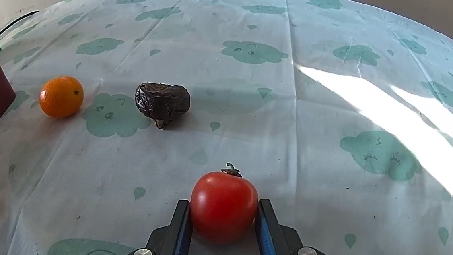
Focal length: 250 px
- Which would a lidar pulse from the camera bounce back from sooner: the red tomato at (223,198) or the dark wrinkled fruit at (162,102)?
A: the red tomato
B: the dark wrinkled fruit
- A
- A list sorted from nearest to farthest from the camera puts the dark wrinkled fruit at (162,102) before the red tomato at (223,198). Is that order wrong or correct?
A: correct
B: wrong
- B
